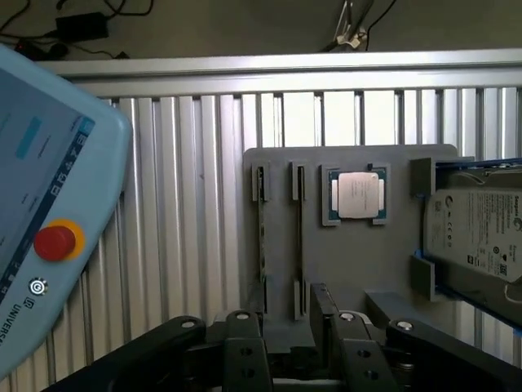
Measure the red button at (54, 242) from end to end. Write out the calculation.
Actual size ≈ 2.9 cm
Opposite edges: (54, 226), (54, 260)
Apparent size = 260 − 226 = 34 px
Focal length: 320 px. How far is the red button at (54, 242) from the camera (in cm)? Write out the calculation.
Depth = focal length × actual size / apparent size = 320 × 2.9 / 34 = 27.3 cm
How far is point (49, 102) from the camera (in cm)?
27.7
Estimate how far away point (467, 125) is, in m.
0.32
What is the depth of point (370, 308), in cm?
30.7
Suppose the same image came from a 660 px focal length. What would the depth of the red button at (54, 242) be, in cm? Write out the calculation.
Depth = focal length × actual size / apparent size = 660 × 2.9 / 34 = 56.3 cm
